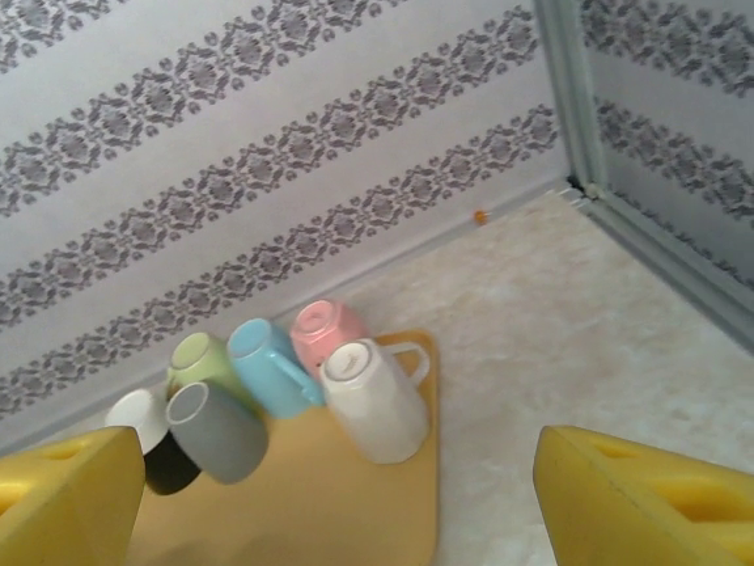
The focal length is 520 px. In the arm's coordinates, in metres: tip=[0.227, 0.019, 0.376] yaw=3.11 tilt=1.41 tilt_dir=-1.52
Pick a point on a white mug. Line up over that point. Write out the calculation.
White mug: pixel (375, 398)
Going straight down, the gripper lands: below the picture
Offset right in the picture ≈ -0.092 m
Offset up in the picture ≈ 0.237 m
Picture right, in the arm's axes = (cos(yaw), sin(yaw)) = (cos(3.11), sin(3.11)) = (-1.000, 0.032)
Picture up, in the arm's axes = (-sin(yaw), cos(yaw)) = (-0.032, -1.000)
Move = offset right × picture right + offset up × picture up = -0.092 × (-1.000, 0.032) + 0.237 × (-0.032, -1.000) = (0.084, -0.240) m
Goal = tip + move = (0.227, 0.019) + (0.084, -0.240) = (0.311, -0.221) m
Distance to move = √(0.084² + (-0.240)²) = 0.254 m
Lined up before moving (within 0.02 m)? 0.254 ≥ 0.02, so no
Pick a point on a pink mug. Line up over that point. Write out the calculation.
Pink mug: pixel (325, 324)
Going straight down, the gripper lands: below the picture
Offset right in the picture ≈ -0.129 m
Offset up in the picture ≈ 0.326 m
Picture right, in the arm's axes = (cos(yaw), sin(yaw)) = (cos(3.11), sin(3.11)) = (-1.000, 0.032)
Picture up, in the arm's axes = (-sin(yaw), cos(yaw)) = (-0.032, -1.000)
Move = offset right × picture right + offset up × picture up = -0.129 × (-1.000, 0.032) + 0.326 × (-0.032, -1.000) = (0.119, -0.330) m
Goal = tip + move = (0.227, 0.019) + (0.119, -0.330) = (0.346, -0.311) m
Distance to move = √(0.119² + (-0.330)²) = 0.351 m
Lined up before moving (within 0.02 m)? 0.351 ≥ 0.02, so no
